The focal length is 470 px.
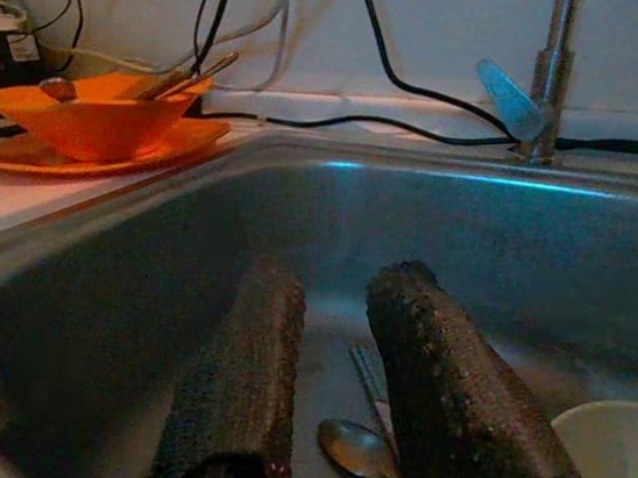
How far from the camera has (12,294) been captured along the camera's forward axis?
0.244 m

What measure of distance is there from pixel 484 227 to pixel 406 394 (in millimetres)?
337

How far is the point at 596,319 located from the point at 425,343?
36.2cm

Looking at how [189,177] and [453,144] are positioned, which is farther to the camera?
[453,144]

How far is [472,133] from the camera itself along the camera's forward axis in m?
0.450

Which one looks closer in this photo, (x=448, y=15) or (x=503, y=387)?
(x=503, y=387)

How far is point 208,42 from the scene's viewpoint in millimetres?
510

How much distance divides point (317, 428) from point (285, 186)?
0.212 m

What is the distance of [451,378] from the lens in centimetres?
6.5

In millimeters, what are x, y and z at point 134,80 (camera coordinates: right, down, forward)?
(-205, -175, 508)

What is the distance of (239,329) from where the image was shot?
0.234 feet

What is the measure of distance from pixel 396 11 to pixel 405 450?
18.33 inches

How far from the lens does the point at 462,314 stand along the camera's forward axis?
7.9cm

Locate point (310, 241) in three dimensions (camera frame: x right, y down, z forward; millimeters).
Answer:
(-9, 2, 443)

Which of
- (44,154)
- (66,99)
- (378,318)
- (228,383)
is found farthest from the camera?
(44,154)

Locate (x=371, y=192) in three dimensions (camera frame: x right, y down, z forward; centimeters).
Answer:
(4.8, -4.2, 42.2)

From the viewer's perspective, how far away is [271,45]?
0.532m

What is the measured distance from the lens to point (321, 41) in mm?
505

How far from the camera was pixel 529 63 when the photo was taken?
1.383 ft

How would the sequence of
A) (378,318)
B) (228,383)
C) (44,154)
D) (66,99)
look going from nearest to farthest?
(228,383) < (378,318) < (66,99) < (44,154)

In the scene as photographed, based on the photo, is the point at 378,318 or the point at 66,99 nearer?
the point at 378,318

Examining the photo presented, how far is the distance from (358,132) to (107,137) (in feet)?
0.830

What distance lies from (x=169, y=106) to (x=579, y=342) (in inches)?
15.58
